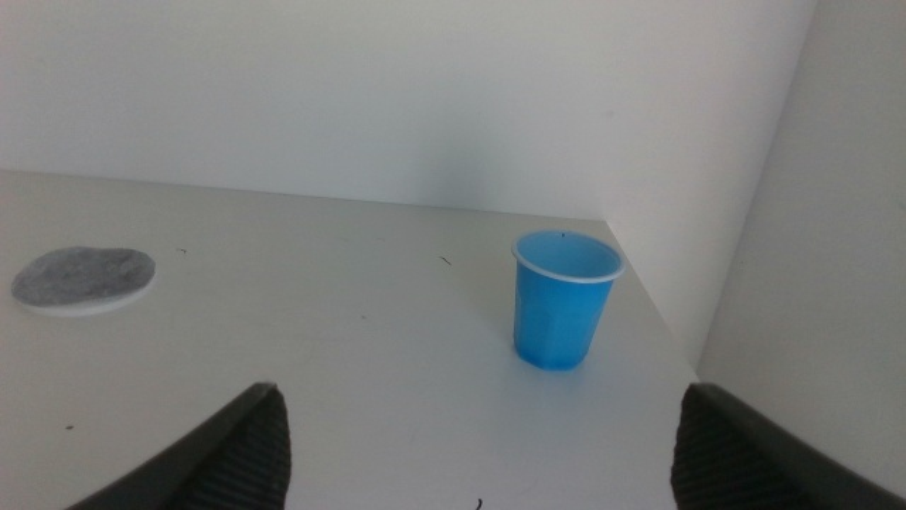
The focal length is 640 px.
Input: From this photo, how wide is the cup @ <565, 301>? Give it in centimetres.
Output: ~5.6 cm
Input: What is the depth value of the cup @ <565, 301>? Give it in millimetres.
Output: ~383 mm
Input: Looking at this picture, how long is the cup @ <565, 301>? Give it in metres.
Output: ~0.092 m
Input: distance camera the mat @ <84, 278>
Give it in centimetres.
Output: ~45.8 cm
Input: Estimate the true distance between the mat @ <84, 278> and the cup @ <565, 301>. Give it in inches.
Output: ~13.3 in
